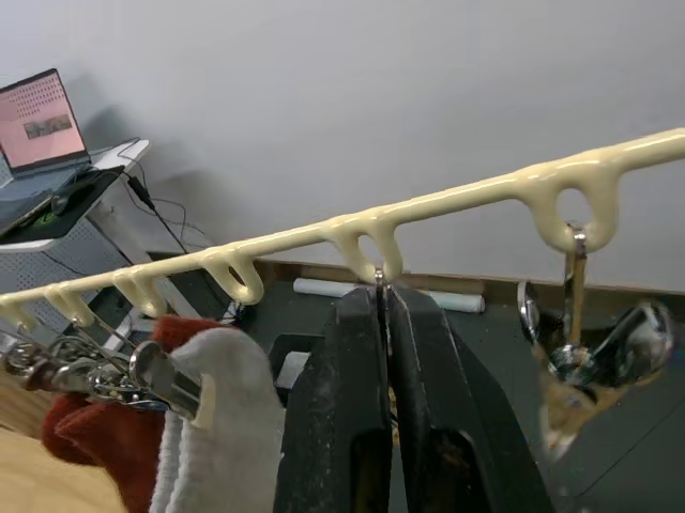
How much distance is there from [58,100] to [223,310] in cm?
75.8

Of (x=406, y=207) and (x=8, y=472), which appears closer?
(x=406, y=207)

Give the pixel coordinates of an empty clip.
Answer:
(583, 354)

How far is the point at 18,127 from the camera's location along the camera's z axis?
1119mm

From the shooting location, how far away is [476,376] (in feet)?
0.22

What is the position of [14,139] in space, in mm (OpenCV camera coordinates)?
(-911, -322, 1137)

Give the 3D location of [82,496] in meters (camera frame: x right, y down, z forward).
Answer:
(-0.235, 0.216, 0.371)

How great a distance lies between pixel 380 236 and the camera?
105mm

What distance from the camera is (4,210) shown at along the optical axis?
3.287 feet

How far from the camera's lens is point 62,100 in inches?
41.00

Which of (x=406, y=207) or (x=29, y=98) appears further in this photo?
(x=29, y=98)

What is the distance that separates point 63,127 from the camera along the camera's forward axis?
1.07 meters

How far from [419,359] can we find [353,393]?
0.01m

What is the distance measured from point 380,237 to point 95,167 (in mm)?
1156

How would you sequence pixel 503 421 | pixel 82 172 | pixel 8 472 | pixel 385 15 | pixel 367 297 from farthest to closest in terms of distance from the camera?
pixel 82 172
pixel 385 15
pixel 8 472
pixel 367 297
pixel 503 421

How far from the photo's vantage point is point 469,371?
6.9cm

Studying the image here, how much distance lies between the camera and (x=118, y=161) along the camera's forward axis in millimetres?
1016

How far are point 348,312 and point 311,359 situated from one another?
0.042 ft
